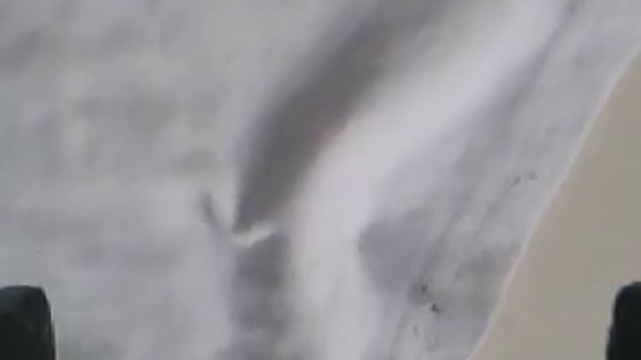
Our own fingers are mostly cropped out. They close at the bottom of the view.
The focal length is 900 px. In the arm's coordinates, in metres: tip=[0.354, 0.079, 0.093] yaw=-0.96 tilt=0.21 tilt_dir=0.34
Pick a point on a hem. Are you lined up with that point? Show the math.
Hem: pixel (557, 127)
Where the gripper would land: (299, 166)
Error right in the image ≈ 0.067 m
Error up in the image ≈ 0.010 m
Image right, in the arm's axes = (cos(yaw), sin(yaw)) = (cos(-0.96), sin(-0.96)) = (0.574, -0.819)
Image up, in the arm's axes = (-sin(yaw), cos(yaw)) = (0.819, 0.574)
Move = error right · image right + error up · image up = 0.067 · (0.574, -0.819) + 0.010 · (0.819, 0.574) = (0.047, -0.049) m
Target = tip + move = (0.354, 0.079) + (0.047, -0.049) = (0.401, 0.030) m
Length of the move = √(0.047² + (-0.049)²) = 0.068 m
Lined up (within 0.02 m)? 0.068 ≥ 0.02, so no
